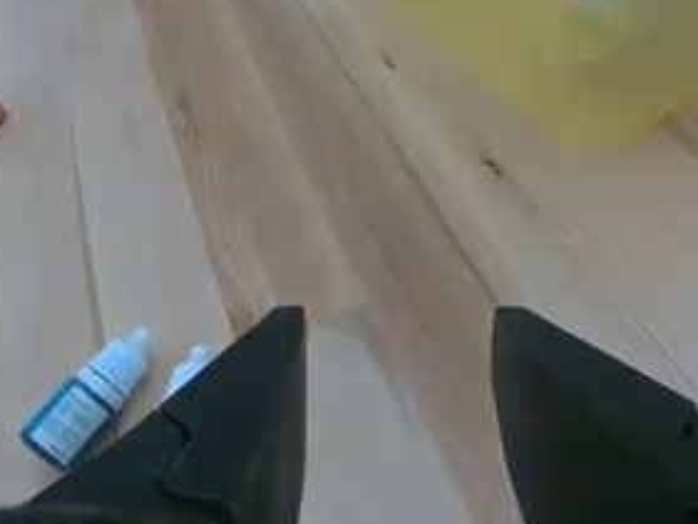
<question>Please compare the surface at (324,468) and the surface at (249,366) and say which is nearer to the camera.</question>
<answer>The surface at (249,366).</answer>
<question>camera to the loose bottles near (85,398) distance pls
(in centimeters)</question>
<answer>24.7 centimetres.</answer>
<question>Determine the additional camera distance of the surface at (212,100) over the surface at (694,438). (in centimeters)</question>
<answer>27.3 centimetres.</answer>
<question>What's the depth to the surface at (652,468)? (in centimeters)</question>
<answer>6.6 centimetres.</answer>
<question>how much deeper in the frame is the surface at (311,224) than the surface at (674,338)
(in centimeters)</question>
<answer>6.3 centimetres.</answer>
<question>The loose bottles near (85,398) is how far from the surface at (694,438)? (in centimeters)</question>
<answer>20.9 centimetres.</answer>
